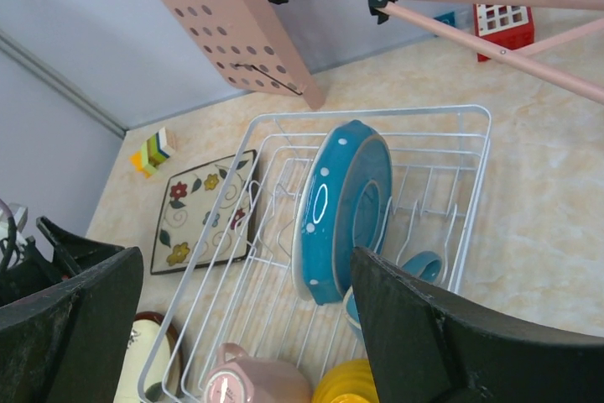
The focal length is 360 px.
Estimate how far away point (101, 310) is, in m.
0.106
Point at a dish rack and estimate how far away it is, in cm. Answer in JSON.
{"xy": [236, 304], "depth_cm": 54.3}
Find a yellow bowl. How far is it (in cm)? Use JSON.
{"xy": [346, 386], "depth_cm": 35.2}
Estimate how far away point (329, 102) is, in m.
0.633
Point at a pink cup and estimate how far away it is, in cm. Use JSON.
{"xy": [249, 379], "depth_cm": 33.6}
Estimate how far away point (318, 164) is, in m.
0.313
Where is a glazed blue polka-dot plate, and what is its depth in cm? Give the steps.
Pixel: (341, 222)
Edges: (328, 302), (357, 120)
Span in pixels = √((357 - 328)² + (302 - 120)²) = 184 px
Real span ≈ 17.6 cm
Depth = focal length · real span / span in pixels = 360 · 17.6 / 184 = 34.4 cm
